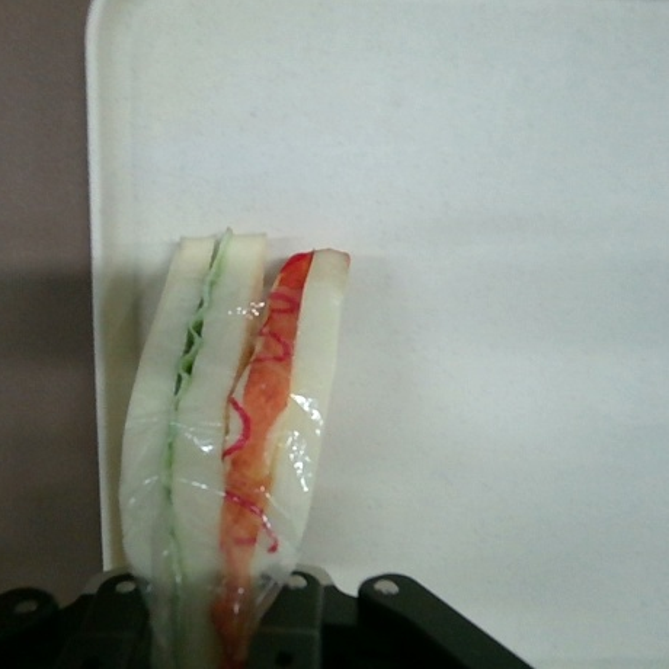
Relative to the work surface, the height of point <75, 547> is 0.000 metres.
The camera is 0.189 metres above the work surface.
